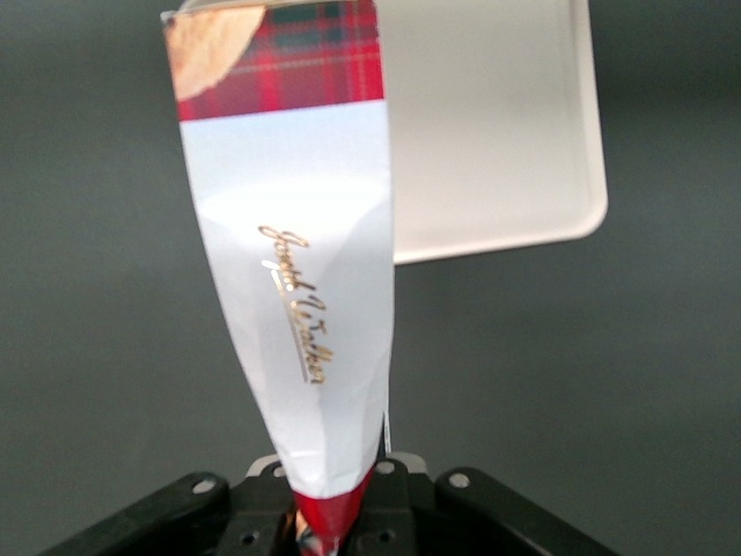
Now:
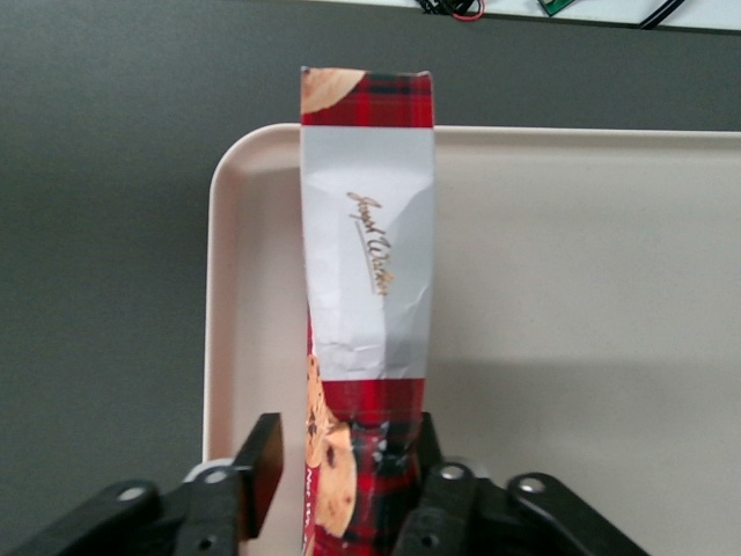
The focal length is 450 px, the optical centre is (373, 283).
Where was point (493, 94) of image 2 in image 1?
out of view
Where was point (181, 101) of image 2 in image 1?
out of view
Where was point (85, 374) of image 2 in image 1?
[126, 127]
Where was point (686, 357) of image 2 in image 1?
[426, 85]
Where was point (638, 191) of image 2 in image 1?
out of view
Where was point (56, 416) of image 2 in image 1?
[118, 148]
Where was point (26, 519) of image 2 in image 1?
[117, 193]
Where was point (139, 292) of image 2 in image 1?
[142, 84]
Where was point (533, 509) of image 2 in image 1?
on the gripper
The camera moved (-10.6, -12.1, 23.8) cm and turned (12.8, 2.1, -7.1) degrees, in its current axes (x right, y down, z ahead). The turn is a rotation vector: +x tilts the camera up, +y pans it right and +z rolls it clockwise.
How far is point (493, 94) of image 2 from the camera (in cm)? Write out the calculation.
Match in image 1: out of view, so can't triangulate
Depth by eye: about 23.9 cm
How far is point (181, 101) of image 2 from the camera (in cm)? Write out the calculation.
Match in image 1: out of view, so can't triangulate
Depth by eye: about 22.2 cm
